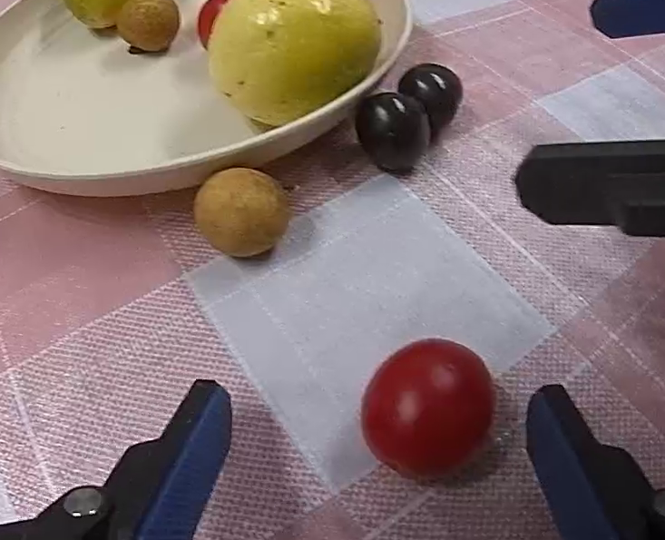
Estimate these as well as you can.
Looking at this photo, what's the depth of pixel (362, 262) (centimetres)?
It's roughly 18.8 centimetres from the lens.
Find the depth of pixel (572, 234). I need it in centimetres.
19.4 centimetres from the camera.
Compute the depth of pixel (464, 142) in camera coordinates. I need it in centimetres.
Roughly 22.5 centimetres.
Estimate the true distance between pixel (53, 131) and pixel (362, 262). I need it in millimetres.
Close to 158 millimetres.
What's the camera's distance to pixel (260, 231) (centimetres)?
Roughly 17.5 centimetres.
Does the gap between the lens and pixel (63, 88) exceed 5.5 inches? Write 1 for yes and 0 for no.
1
